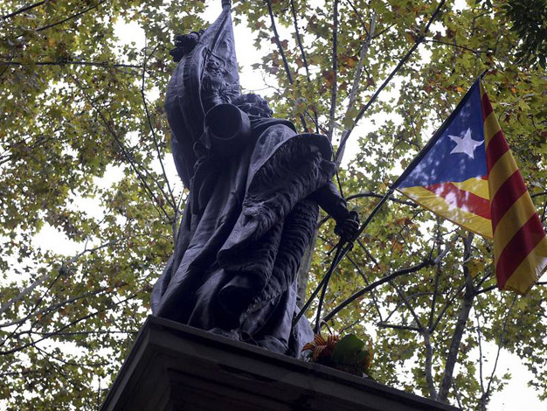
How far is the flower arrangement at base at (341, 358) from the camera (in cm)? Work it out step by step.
Edge pixels: (304, 346), (370, 366)
True size ~ 33.2 cm
Size in pixels = sqrt((370 - 304)**2 + (366 - 346)**2) = 69 px
Focal length ~ 690 px
Distance from the camera = focal length * true size / size in pixels = 690 * 33.2 / 69 = 332.0 cm
